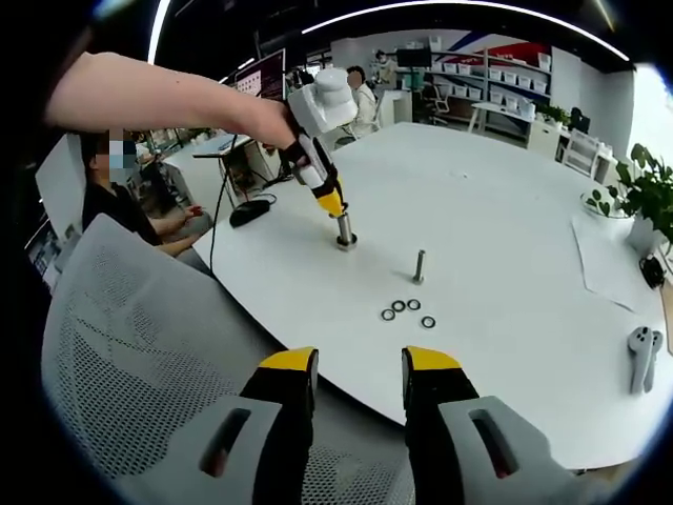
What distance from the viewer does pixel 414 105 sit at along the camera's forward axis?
146.02 inches

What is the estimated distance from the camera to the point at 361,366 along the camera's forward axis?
0.782 ft

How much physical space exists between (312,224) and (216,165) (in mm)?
1735

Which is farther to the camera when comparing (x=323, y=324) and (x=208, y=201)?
(x=208, y=201)

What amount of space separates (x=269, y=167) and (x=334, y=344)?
2263 millimetres

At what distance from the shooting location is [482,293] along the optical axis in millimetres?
277

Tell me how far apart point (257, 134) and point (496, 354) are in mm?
404

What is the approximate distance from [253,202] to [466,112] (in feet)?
15.855

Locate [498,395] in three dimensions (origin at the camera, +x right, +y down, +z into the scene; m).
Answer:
(0.180, 0.166, 0.172)

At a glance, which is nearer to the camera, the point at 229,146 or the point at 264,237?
the point at 264,237

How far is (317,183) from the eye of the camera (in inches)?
11.01

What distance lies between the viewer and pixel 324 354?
257 millimetres

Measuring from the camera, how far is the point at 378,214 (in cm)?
44.7

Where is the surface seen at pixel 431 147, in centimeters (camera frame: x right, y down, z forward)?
(32.1, -39.1, 71.1)

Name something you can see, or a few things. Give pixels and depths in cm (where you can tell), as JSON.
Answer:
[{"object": "white bench", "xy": [505, 242], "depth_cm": 33.6}, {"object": "threaded stud", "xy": [419, 265], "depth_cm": 29.1}, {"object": "grey mesh chair", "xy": [137, 347]}]

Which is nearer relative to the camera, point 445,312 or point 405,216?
point 445,312

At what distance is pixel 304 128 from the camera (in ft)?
0.778

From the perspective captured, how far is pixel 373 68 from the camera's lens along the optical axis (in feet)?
11.483
